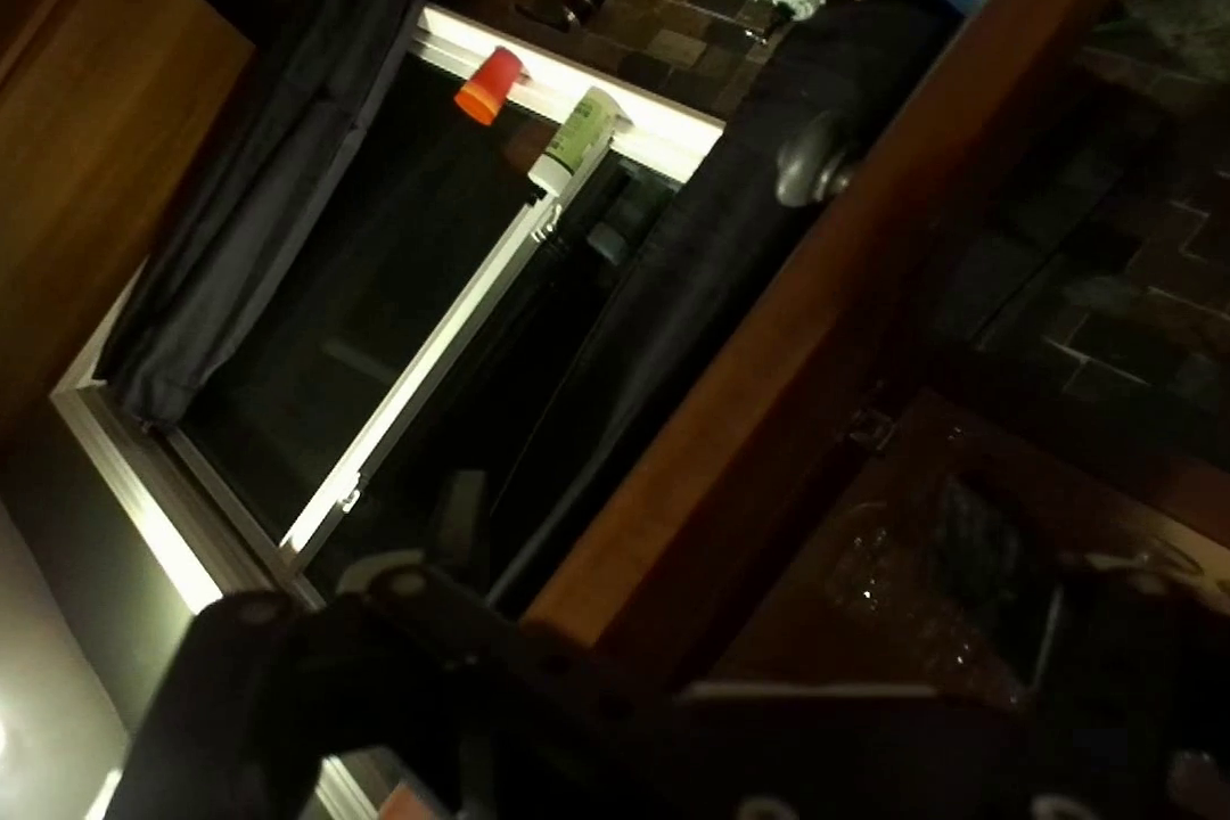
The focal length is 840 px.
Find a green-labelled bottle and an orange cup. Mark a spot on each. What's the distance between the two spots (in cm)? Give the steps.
Green-labelled bottle: at (574, 140), depth: about 135.3 cm
Orange cup: at (488, 84), depth: about 147.5 cm
Gap in the image plane: about 20.3 cm
Depth gap = 147.5 - 135.3 = 12.2 cm
Total distance = sqrt(gap in the image plane^2 + depth gap^2) = sqrt(20.3^2 + 12.2^2) = 23.7 cm
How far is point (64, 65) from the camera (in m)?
1.557
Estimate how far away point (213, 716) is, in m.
0.089
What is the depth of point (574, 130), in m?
1.350
